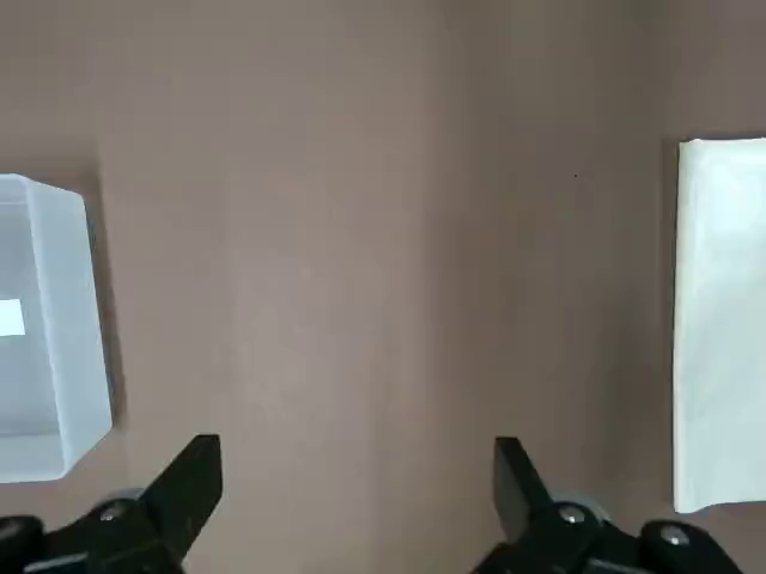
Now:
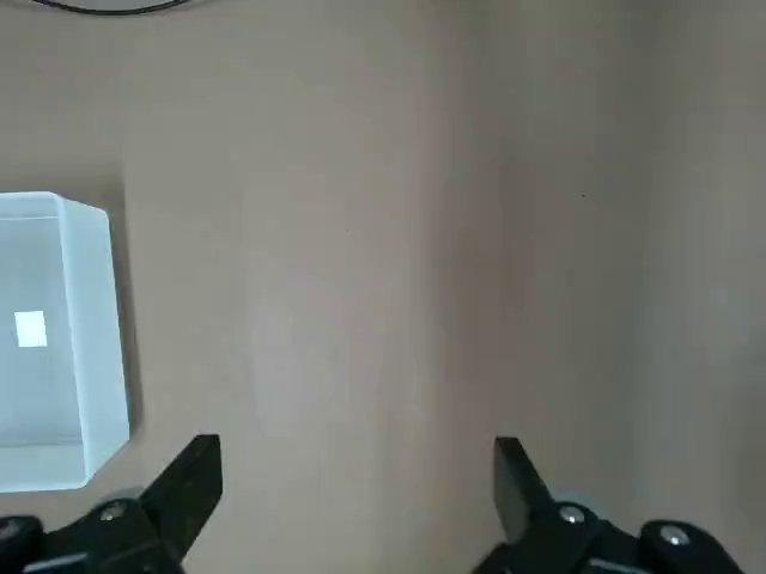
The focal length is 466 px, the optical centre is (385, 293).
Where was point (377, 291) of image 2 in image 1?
[363, 275]
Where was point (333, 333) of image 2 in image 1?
[318, 319]
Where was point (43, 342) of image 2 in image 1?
[21, 330]
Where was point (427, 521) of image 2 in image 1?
[416, 509]
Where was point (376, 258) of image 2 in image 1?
[361, 242]
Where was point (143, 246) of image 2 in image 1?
[120, 231]
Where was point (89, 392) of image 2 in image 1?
[65, 382]
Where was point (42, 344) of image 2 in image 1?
[20, 333]
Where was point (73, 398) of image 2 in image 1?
[53, 388]
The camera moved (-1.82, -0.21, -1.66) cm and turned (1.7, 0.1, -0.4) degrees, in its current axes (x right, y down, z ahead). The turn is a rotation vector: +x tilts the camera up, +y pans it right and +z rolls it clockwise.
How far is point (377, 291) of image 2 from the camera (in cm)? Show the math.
Same point in image 1: (363, 275)
Lens distortion: small
With the camera's turn undone = (363, 275) rotated by (-1.7, -0.1, 0.4) degrees = (362, 289)
Shift in x = 362 − 377 = -15 px
Pixels from centre = 362 − 385 = -23 px
Depth = (focal length × move right − pixels from centre × move ahead) / shift = (466 × (-1.82) − (-23) × (-1.66)) / (-15) = (-848.12 − 38.18) / (-15) = -886.3 / (-15) = 59.1 cm
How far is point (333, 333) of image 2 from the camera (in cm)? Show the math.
Same point in image 1: (318, 319)
Lens distortion: small
With the camera's turn undone = (318, 319) rotated by (-1.7, -0.1, 0.4) degrees = (317, 332)
Shift in x = 317 − 333 = -16 px
Pixels from centre = 317 − 385 = -68 px
Depth = (focal length × move right − pixels from centre × move ahead) / shift = (466 × (-1.82) − (-68) × (-1.66)) / (-16) = (-848.12 − 112.88) / (-16) = -961 / (-16) = 60.1 cm
